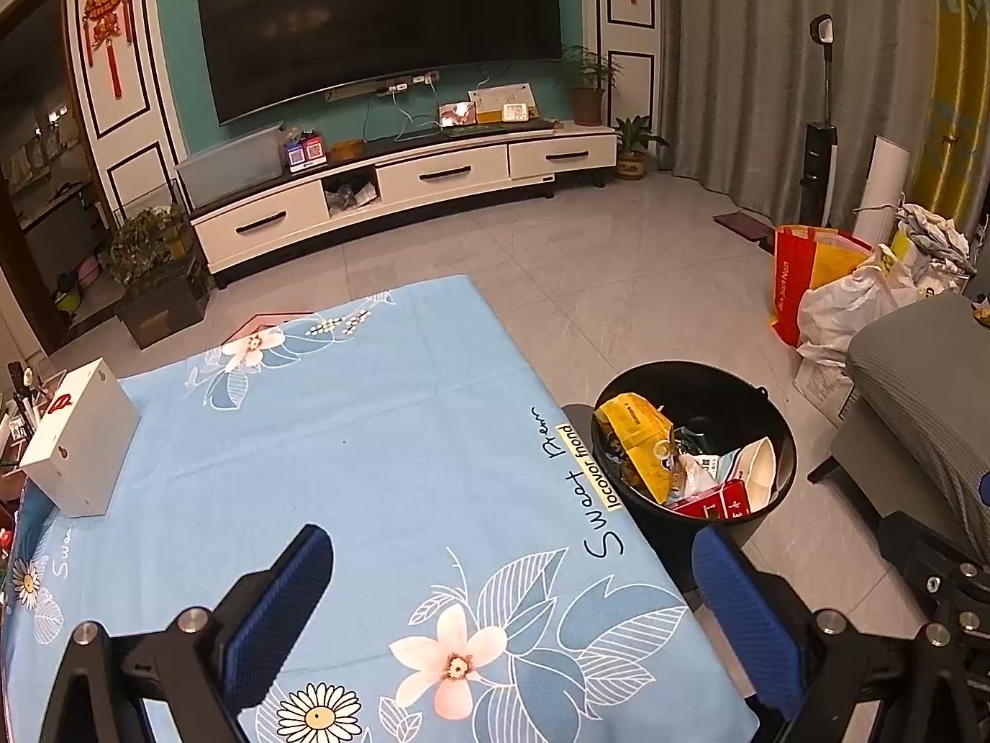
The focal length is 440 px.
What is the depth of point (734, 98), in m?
1.699
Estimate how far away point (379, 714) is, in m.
0.260
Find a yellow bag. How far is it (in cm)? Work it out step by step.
Location: (637, 438)
Edges: (627, 456), (672, 425)
Span in pixels = sqrt((672 - 627)**2 + (456 - 425)**2) = 55 px
Actual span ~ 5.2 cm
Depth = focal length * actual span / span in pixels = 440 * 5.2 / 55 = 41.6 cm
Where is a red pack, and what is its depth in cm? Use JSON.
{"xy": [719, 500], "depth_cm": 40.1}
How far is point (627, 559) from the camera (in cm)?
34.3
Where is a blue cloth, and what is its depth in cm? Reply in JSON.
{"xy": [357, 461], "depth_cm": 43.1}
